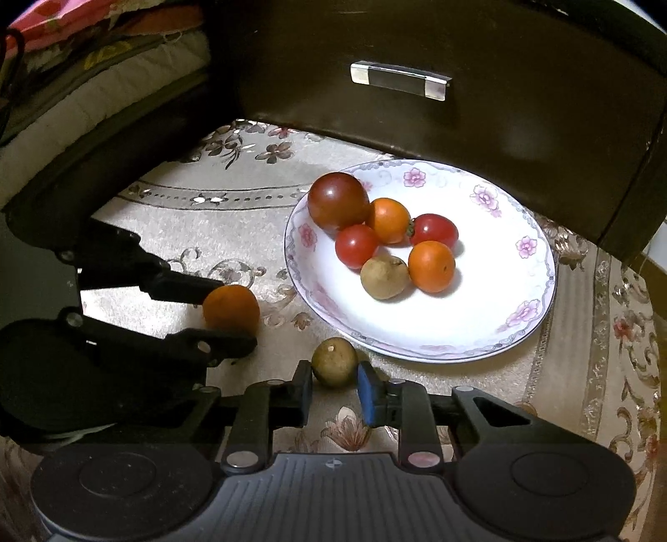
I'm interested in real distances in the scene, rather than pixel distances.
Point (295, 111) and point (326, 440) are 0.336 meters apart.
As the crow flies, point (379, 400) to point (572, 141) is 0.249 meters.
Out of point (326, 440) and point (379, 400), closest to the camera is point (379, 400).
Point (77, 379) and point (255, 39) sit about 0.370 meters from each other.
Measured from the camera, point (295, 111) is 0.314 meters away.
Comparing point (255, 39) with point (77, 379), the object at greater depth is point (255, 39).
